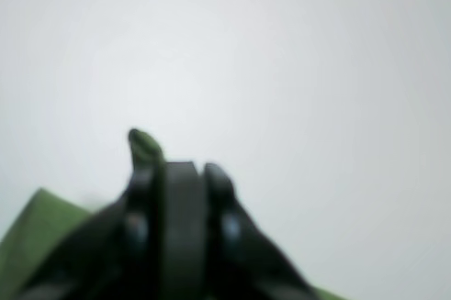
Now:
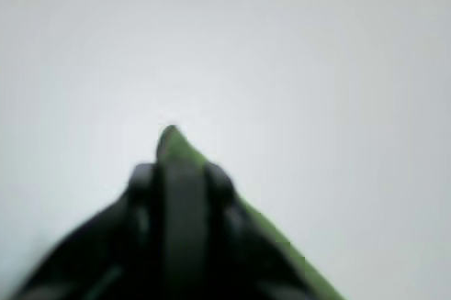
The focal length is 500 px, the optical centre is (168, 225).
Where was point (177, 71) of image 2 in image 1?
[33, 50]
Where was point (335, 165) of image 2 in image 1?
[264, 124]
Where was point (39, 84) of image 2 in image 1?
out of view
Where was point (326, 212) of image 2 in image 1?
[256, 190]
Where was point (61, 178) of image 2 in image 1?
out of view
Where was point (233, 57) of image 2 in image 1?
[107, 10]
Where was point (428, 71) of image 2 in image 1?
out of view
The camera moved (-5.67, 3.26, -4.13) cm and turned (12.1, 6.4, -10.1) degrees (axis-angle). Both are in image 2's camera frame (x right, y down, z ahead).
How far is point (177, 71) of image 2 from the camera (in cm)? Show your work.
In image 1: (33, 50)
Lens distortion: small
Without the rotation = (33, 50) rotated by (-12.1, -6.4, 10.1) degrees = (4, 133)
Disparity in x = 4 − 177 = -173 px
Pixels from centre = 4 − 168 = -164 px
Depth = (focal length × move right − pixels from centre × move ahead) ÷ disparity = (500 × (-5.67) − (-164) × (-4.13)) ÷ (-173) = (-2835 − 677.32) ÷ (-173) = -3512.32 ÷ (-173) = 20.3 cm
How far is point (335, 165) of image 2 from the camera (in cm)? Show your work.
In image 1: (264, 124)
Lens distortion: small
Without the rotation = (264, 124) rotated by (-12.1, -6.4, 10.1) degrees = (213, 244)
Disparity in x = 213 − 335 = -122 px
Pixels from centre = 213 − 168 = 45 px
Depth = (focal length × move right − pixels from centre × move ahead) ÷ disparity = (500 × (-5.67) − 45 × (-4.13)) ÷ (-122) = (-2835 − (-185.85)) ÷ (-122) = -2649.15 ÷ (-122) = 21.7 cm
